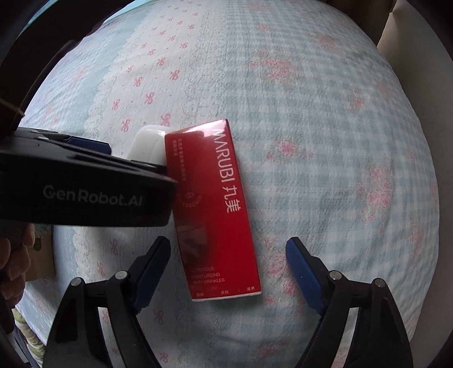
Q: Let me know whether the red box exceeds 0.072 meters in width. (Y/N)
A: N.
